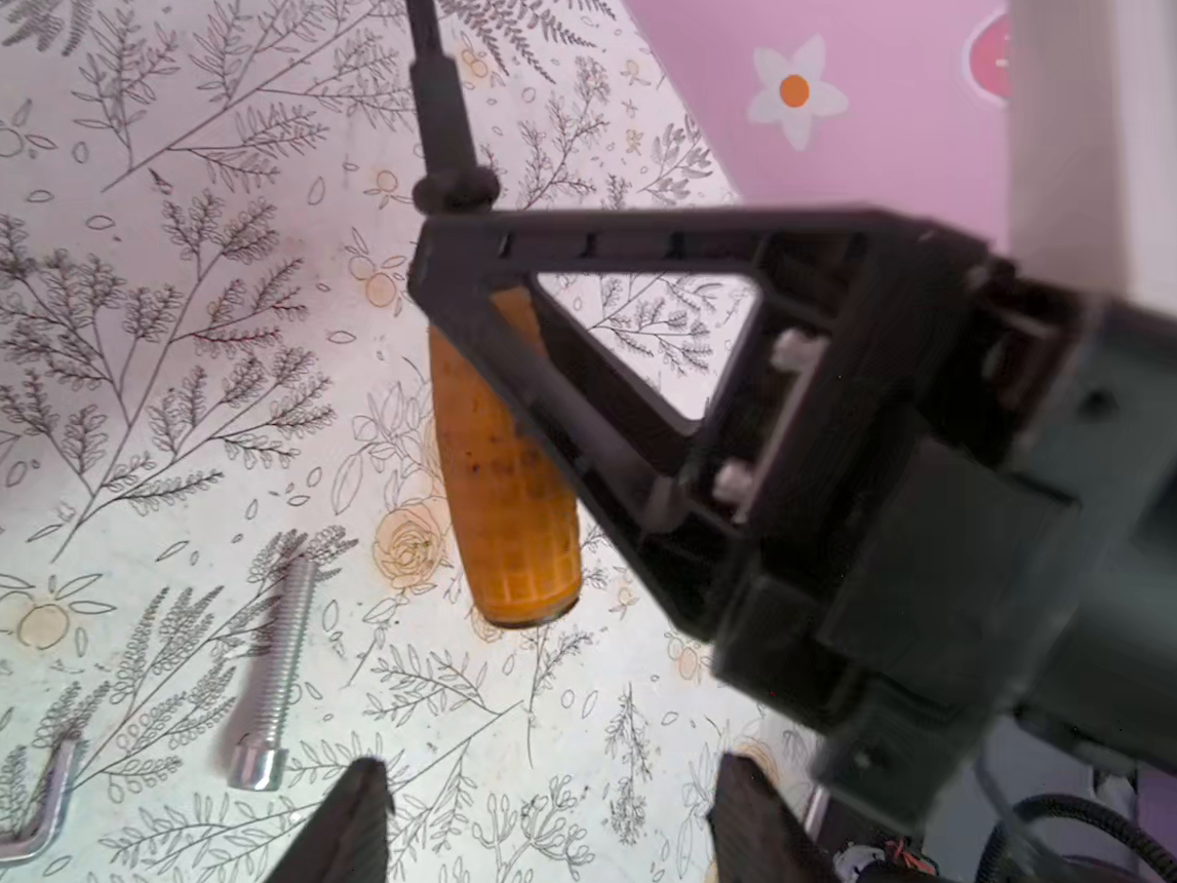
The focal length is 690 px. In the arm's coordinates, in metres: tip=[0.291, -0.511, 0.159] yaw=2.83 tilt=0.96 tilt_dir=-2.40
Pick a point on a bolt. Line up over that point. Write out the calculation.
Bolt: at (274, 679)
Where the gripper would land: (270, 721)
Gap right in the image ≈ 0.000 m
Gap up in the image ≈ 0.010 m
Image right, in the arm's axes = (cos(yaw), sin(yaw)) = (cos(2.83), sin(2.83)) = (-0.952, 0.307)
Image up, in the arm's axes = (-sin(yaw), cos(yaw)) = (-0.307, -0.952)
Move = gap right · image right + gap up · image up = 0.000 · (-0.952, 0.307) + 0.010 · (-0.307, -0.952) = (-0.003, -0.010) m
Target = tip + move = (0.291, -0.511) + (-0.003, -0.010) = (0.288, -0.521) m
Length of the move = √((-0.003)² + (-0.010)²) = 0.010 m
Lined up before the move (within 0.02 m)? 0.010 < 0.02, so yes
